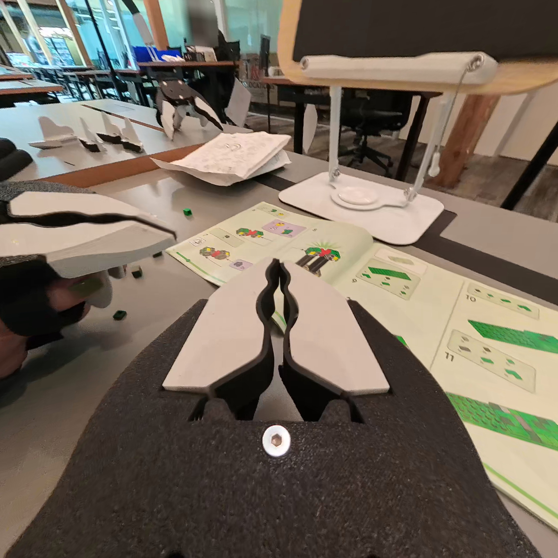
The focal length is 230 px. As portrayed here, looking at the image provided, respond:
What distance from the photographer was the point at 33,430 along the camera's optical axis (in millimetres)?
149

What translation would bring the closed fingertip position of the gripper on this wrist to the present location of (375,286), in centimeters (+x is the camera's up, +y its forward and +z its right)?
(-1.8, 9.3, 9.7)

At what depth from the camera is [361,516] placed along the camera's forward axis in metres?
0.040

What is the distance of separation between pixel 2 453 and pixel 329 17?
0.495m

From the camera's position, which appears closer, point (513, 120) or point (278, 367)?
point (278, 367)

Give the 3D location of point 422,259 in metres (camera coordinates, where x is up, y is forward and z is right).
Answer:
(0.022, 0.273, 0.167)

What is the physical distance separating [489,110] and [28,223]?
2.530 metres

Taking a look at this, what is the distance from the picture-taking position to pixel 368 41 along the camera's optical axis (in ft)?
0.850

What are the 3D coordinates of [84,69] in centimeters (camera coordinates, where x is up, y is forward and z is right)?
(408.4, 455.9, -378.9)

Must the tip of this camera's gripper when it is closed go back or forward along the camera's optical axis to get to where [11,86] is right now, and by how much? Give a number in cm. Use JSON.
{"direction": "forward", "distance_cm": 158.1}

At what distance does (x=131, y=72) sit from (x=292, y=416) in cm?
468.7

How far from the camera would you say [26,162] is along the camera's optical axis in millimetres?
442

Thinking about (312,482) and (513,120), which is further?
(513,120)

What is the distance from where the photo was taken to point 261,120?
14.404ft

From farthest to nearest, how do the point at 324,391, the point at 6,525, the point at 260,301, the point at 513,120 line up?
1. the point at 513,120
2. the point at 6,525
3. the point at 260,301
4. the point at 324,391

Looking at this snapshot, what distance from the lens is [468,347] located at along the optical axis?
7.35 inches

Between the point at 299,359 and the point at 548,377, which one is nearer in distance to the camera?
the point at 299,359

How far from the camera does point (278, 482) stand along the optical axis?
4.4 centimetres

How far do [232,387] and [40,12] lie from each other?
27.299 ft

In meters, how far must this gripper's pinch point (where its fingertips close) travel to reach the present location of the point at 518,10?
0.285

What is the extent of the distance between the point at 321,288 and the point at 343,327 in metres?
0.024

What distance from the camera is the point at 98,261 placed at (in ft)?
0.390

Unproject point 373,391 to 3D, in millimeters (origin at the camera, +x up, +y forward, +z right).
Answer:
(-30, 63, 25)

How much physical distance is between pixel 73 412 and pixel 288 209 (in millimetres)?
328

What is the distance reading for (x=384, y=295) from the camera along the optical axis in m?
0.228

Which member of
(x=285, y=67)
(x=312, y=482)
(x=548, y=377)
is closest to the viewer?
(x=312, y=482)

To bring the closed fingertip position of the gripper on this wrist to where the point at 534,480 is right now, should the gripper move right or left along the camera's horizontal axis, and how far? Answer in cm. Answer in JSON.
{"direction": "right", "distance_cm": 13.9}
